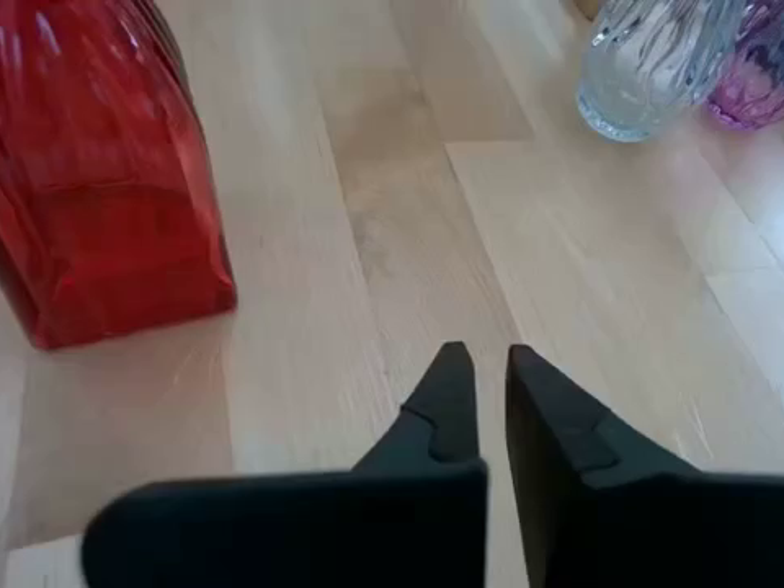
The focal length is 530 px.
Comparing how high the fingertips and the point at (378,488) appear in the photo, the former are higher.
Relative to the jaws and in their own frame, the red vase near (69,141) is 8.5 centimeters left, 4.7 centimeters up and 1.4 centimeters forward.
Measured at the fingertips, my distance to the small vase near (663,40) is 18.8 centimeters.
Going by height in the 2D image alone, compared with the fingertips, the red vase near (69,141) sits higher.
